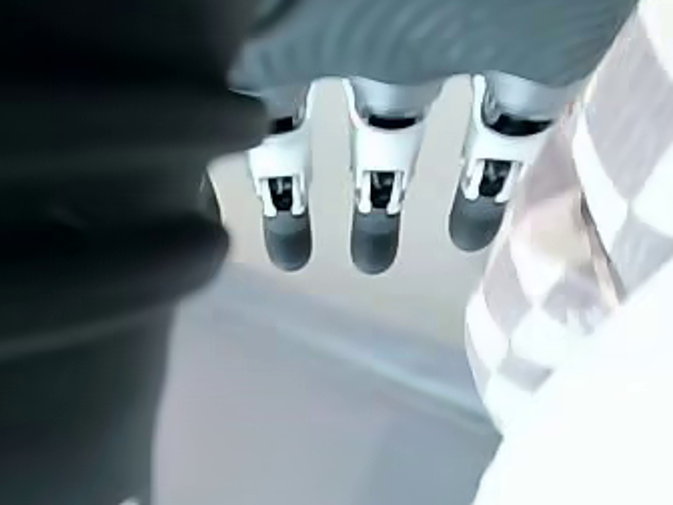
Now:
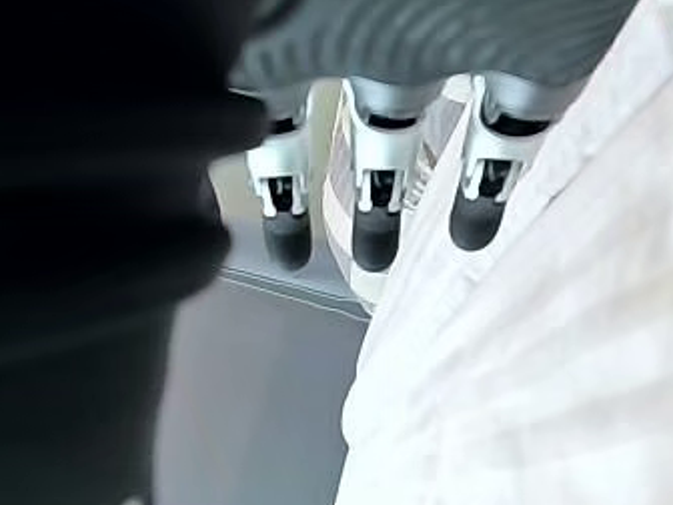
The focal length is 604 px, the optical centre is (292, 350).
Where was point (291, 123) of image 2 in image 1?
on the gripper
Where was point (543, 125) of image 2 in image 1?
on the gripper
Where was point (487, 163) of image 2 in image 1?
on the gripper
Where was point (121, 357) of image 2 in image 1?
on the gripper
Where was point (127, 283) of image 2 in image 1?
on the gripper
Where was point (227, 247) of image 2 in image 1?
on the gripper
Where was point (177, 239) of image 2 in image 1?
on the gripper
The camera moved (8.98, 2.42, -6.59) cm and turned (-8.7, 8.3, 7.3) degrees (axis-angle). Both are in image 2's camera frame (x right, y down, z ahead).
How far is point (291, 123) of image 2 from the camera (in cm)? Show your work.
Same point in image 1: it moves with the camera, so can't triangulate
Depth by eye ≈ 14.4 cm
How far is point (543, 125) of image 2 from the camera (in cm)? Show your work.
Same point in image 1: it moves with the camera, so can't triangulate
Depth by eye ≈ 12.8 cm
